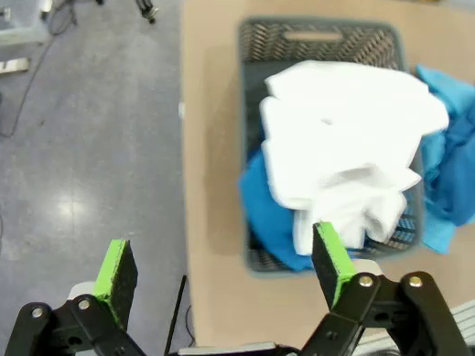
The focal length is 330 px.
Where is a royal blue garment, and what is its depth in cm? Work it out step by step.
Position in the image: (269, 219)
Edge pixels: (251, 227), (286, 208)
Apparent span = sqrt((286 - 251)^2 + (227 - 208)^2) = 40 px
True span ≈ 4.3 cm
Distance = focal length * true span / apparent span = 330 * 4.3 / 40 = 35.5 cm
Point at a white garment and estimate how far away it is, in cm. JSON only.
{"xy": [346, 124], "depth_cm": 33.9}
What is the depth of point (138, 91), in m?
1.396
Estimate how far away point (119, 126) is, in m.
1.369
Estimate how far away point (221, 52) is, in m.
0.504
